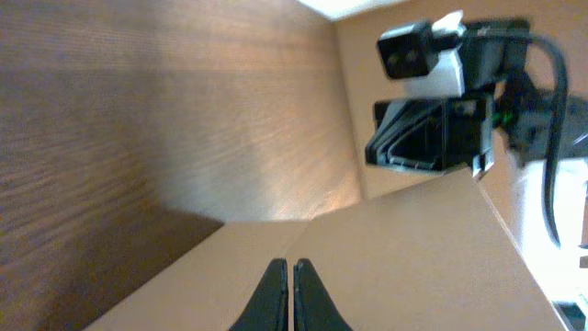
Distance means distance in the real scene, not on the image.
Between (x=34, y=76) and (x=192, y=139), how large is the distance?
12.8 centimetres

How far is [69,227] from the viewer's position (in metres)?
0.181

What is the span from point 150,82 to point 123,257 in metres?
0.140

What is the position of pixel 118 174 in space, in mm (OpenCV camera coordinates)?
(-128, 6, 213)

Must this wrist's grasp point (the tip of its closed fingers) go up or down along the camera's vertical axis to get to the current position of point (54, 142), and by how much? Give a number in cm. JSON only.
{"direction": "up", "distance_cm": 4.8}

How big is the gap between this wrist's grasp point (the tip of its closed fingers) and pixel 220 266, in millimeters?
134

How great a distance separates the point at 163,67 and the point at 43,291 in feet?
0.611

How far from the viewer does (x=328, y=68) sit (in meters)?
0.742

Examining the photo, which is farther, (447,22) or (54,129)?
(447,22)

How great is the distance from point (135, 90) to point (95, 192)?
0.086 meters

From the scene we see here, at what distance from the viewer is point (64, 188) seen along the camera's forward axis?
0.181m

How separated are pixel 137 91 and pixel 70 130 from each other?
62mm

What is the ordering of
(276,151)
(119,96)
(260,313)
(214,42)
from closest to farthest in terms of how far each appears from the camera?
(260,313), (119,96), (214,42), (276,151)

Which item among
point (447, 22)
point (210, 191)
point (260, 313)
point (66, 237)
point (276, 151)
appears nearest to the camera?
point (260, 313)

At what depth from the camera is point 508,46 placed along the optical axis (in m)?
0.281

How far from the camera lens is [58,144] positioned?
0.591ft

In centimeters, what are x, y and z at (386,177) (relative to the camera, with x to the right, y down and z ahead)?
(29.5, 3.8, 97.0)

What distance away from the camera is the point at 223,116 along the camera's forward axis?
1.091 feet

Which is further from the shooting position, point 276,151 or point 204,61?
point 276,151

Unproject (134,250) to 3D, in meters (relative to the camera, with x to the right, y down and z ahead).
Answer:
(-0.118, 0.062, 0.217)

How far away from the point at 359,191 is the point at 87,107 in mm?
780

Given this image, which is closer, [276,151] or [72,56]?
[72,56]

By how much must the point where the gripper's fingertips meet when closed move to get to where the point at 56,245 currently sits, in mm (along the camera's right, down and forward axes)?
(-139, 13, 78)

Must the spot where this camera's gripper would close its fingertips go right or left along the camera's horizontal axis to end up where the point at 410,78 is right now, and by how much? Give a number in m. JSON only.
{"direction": "right", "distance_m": 0.100}

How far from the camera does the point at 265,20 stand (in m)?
0.452

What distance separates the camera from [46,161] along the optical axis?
174mm

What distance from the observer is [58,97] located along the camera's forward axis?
7.20 inches
